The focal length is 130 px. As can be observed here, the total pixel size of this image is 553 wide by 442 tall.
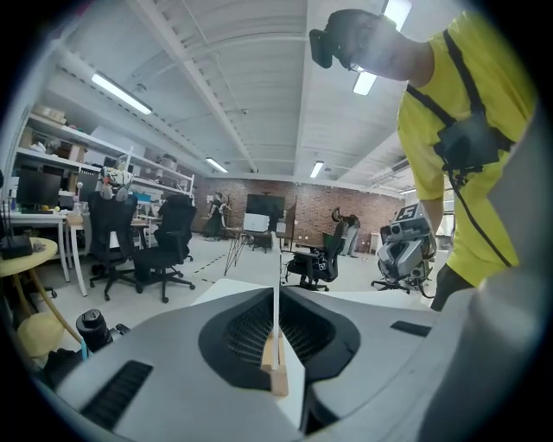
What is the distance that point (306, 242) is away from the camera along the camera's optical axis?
4.773m

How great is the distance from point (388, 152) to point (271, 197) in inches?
140.22

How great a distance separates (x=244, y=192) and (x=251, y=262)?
3152 millimetres

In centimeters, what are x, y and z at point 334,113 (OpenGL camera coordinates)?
(103.3, 189.5, -180.7)

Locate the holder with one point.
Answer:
(274, 373)

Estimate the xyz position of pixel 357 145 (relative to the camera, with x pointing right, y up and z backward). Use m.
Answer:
(1.934, 1.800, -2.575)

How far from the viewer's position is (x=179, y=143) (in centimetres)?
268.6

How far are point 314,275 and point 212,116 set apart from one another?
10.881 feet

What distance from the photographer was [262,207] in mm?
4186

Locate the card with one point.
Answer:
[276, 294]

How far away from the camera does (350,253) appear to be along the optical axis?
4.045 metres

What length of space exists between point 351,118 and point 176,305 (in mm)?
3698

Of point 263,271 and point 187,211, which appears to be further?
point 263,271

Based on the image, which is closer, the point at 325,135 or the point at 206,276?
the point at 206,276

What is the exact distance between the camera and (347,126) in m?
2.054

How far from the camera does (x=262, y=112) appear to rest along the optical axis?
2.034 metres

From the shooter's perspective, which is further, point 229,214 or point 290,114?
point 229,214

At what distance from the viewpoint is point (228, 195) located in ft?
16.337

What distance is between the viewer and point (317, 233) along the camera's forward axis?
15.605 feet
